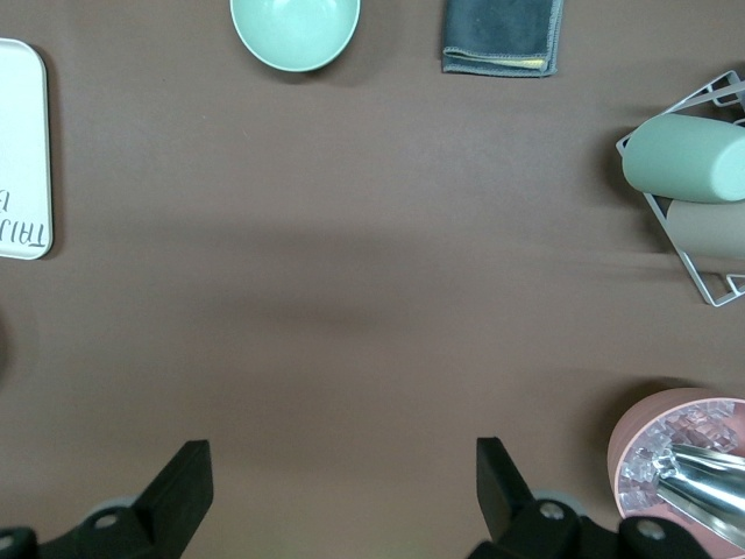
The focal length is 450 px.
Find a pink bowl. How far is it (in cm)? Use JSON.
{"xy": [653, 408], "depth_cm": 49.9}
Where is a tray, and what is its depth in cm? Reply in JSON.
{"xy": [25, 131], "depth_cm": 55.9}
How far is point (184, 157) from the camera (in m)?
0.55
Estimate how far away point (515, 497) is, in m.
0.11
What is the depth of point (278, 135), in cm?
53.7
